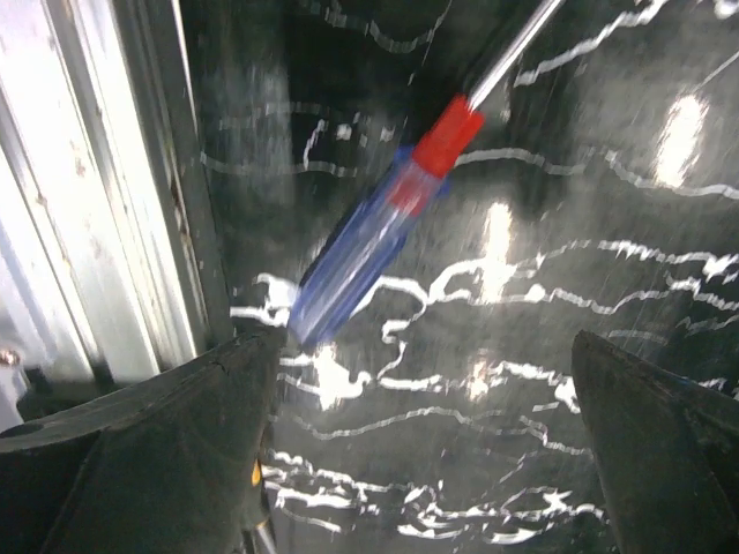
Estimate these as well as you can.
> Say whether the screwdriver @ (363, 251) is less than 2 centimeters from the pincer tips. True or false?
false
